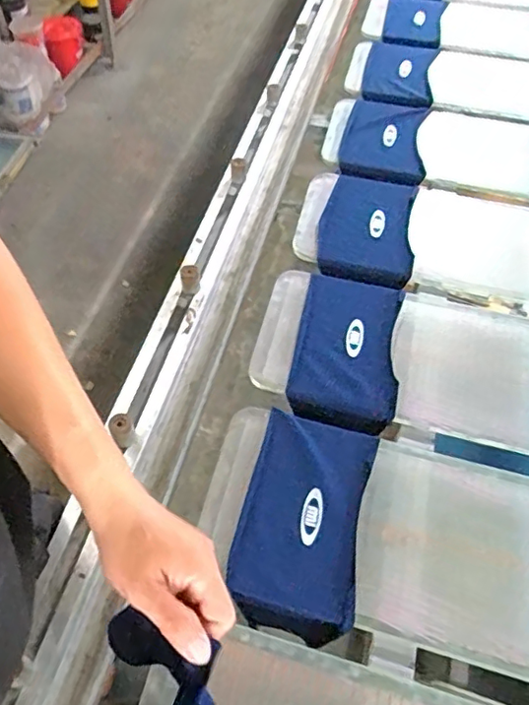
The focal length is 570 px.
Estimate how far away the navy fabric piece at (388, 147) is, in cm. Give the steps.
Edge pixels: (337, 155), (424, 168)
Real size ≈ 15.6 cm
Size in the image = √((424 − 337)² + (168 − 155)²) = 88 px
Depth = focal length × real size ÷ size in the image = 570 × 15.6 ÷ 88 = 101.0 cm
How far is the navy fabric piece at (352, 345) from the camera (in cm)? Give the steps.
Edge pixels: (363, 284), (333, 425)
Real size ≈ 18.4 cm
Size in the image = √((363 − 333)² + (425 − 284)²) = 144 px
Depth = focal length × real size ÷ size in the image = 570 × 18.4 ÷ 144 = 72.8 cm
